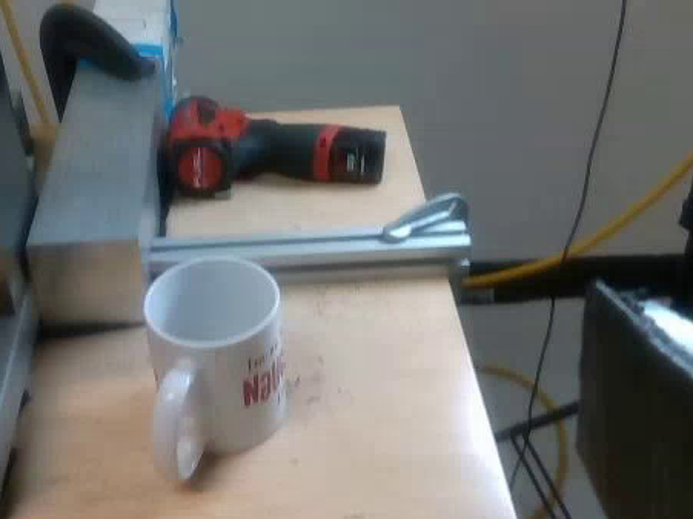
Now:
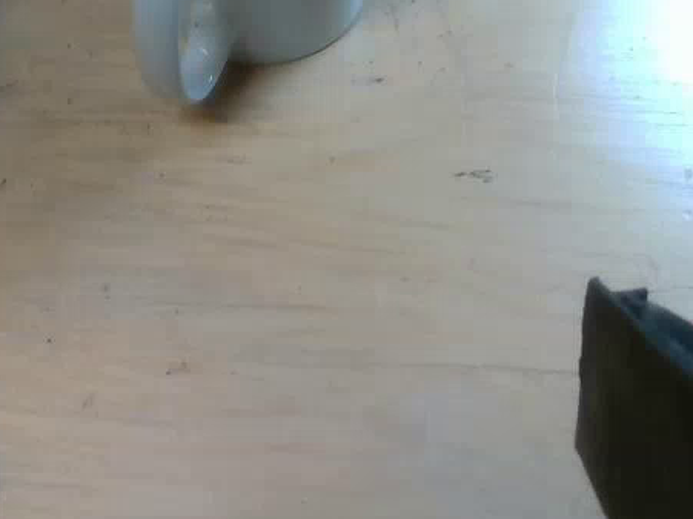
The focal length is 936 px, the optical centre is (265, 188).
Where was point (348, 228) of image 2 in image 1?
out of view
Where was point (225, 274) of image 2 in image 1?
out of view
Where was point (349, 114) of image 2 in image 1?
[277, 484]
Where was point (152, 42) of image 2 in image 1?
[162, 443]
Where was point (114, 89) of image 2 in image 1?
[132, 475]
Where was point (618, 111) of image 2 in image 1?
[436, 475]
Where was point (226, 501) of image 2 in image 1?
out of view
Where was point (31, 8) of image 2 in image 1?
[78, 426]
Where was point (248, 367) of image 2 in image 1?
out of view
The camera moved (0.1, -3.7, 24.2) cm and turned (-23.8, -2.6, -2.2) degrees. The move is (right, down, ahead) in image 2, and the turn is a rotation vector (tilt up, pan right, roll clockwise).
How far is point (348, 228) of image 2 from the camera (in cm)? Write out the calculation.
In image 1: out of view, so can't triangulate
Estimated depth ≈ 31.3 cm
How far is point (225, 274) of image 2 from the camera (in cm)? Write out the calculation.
In image 1: out of view, so can't triangulate
Estimated depth ≈ 30.6 cm
